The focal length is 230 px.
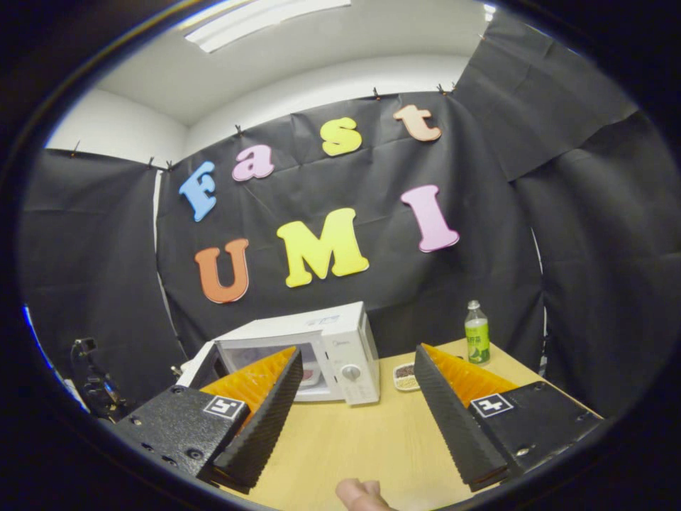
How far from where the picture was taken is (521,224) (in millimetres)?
692

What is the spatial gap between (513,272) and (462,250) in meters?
0.24

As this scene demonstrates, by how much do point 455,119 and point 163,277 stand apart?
1.66m

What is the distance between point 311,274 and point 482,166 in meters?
0.89

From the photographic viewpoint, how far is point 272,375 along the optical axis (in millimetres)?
103

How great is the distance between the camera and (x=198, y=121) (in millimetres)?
1187

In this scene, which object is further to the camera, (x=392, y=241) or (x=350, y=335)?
(x=392, y=241)

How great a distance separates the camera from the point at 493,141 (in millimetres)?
702

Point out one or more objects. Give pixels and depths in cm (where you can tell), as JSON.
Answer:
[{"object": "green bottle", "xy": [476, 341], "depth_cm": 45.3}, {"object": "wooden table", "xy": [347, 433]}, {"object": "white microwave", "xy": [347, 341], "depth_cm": 43.0}]

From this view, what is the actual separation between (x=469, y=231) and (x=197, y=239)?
3.850 ft

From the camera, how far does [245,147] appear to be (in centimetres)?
98.5

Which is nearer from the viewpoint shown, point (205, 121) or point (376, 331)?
point (376, 331)

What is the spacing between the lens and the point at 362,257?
84.0 centimetres

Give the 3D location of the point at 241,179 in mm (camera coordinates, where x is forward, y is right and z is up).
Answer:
(958, -474, 409)

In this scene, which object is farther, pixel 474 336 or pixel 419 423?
pixel 474 336

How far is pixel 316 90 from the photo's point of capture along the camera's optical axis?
1047mm

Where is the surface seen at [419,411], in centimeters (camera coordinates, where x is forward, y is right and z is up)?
(35.0, 16.3, -37.6)

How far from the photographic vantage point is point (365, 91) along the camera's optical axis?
951 mm
